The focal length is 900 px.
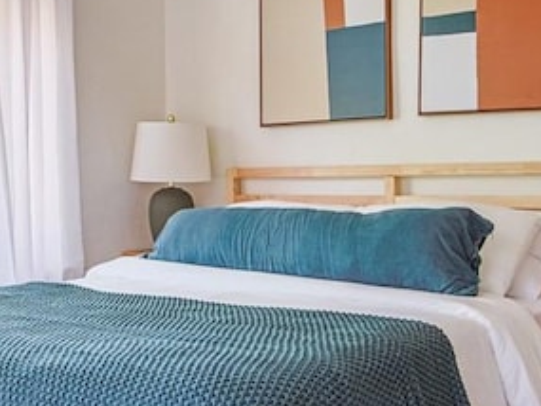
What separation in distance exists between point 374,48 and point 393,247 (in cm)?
134

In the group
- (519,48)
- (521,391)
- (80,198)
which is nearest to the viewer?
(521,391)

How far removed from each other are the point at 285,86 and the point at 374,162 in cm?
61

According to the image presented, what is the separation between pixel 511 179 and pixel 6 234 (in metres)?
2.16

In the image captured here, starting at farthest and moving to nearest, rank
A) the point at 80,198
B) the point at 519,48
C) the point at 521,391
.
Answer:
the point at 80,198
the point at 519,48
the point at 521,391

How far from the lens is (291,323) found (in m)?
2.39

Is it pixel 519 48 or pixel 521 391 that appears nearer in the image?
pixel 521 391

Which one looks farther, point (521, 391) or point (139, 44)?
point (139, 44)

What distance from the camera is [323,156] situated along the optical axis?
4323mm

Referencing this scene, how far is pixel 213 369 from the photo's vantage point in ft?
5.98

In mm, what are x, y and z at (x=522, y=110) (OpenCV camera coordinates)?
(1006, -371, 3715)

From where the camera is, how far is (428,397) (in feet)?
7.25

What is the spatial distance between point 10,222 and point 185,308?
1.57 m

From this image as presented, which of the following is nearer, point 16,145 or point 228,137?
point 16,145

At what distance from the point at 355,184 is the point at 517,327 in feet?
5.13

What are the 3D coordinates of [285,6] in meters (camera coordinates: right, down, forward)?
(0.07, -0.96, 4.38)

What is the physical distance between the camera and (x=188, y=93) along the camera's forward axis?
4833 millimetres

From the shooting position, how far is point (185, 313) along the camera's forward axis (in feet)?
8.39

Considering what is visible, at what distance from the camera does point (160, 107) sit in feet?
16.0

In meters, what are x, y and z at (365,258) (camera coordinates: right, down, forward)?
(0.32, 0.19, 3.11)

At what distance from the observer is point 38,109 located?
406 centimetres

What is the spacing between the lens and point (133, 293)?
301cm

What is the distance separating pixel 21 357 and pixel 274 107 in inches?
104
